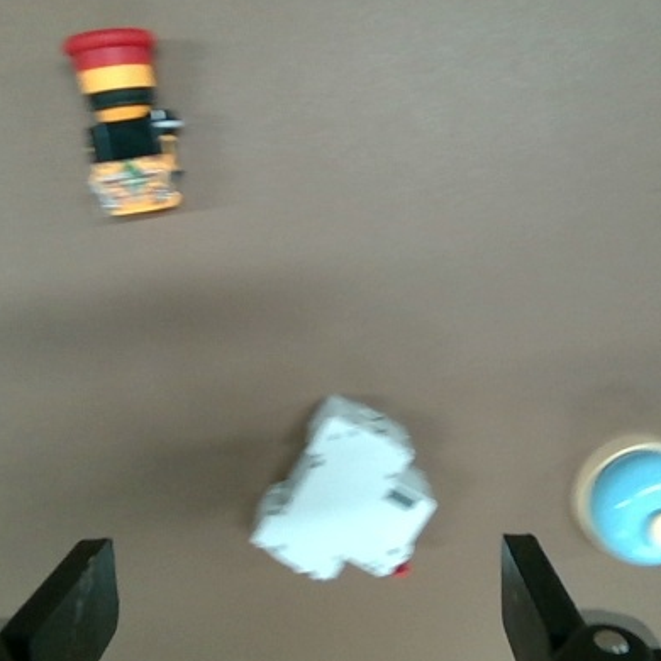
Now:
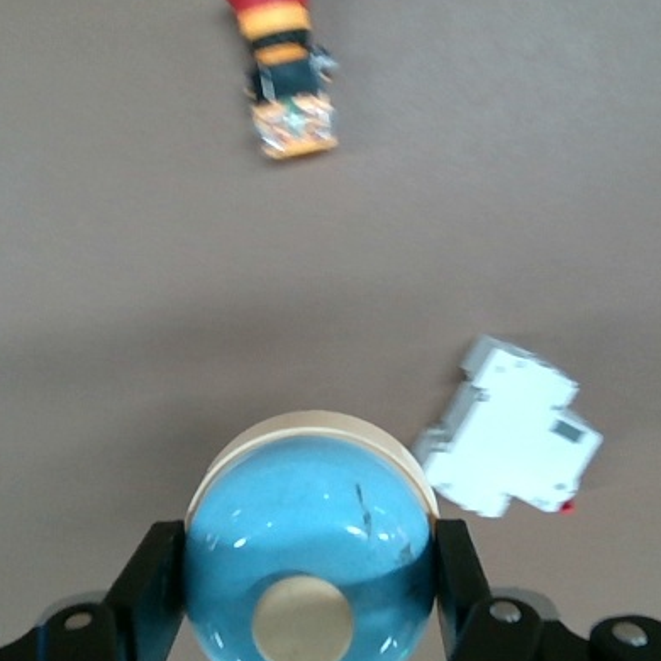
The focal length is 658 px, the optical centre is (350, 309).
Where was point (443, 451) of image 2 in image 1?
[277, 514]
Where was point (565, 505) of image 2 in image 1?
[398, 569]
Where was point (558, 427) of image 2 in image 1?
[391, 495]
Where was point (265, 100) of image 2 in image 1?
[102, 158]
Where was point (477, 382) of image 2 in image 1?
[311, 448]
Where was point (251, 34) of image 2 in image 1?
[90, 90]
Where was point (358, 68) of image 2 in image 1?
[209, 125]
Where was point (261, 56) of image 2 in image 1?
[101, 113]
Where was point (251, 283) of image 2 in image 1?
[96, 335]
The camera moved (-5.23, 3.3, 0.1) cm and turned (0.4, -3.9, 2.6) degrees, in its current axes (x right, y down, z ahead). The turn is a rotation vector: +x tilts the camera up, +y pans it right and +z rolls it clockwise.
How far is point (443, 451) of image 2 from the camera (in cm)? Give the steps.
Match in image 1: (277, 514)
Lens distortion: small
With the camera's turn undone = (277, 514) rotated by (-0.4, 3.9, -2.6) degrees = (331, 520)
Shift in x = 331 - 443 = -112 px
Pixels from centre = 331 - 350 = -19 px
Depth = (focal length * move right - pixels from centre * move ahead) / shift = (658 * (-5.23) - (-19) * 0.1) / (-112) = (-3441.34 - (-1.9)) / (-112) = -3439.44 / (-112) = 30.7 cm
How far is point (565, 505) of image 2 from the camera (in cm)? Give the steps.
Match in image 1: (398, 569)
Lens distortion: small
With the camera's turn undone = (398, 569) rotated by (-0.4, 3.9, -2.6) degrees = (456, 573)
Shift in x = 456 - 565 = -109 px
Pixels from centre = 456 - 350 = 106 px
Depth = (focal length * move right - pixels from centre * move ahead) / shift = (658 * (-5.23) - 106 * 0.1) / (-109) = (-3441.34 - 10.6) / (-109) = -3451.94 / (-109) = 31.7 cm
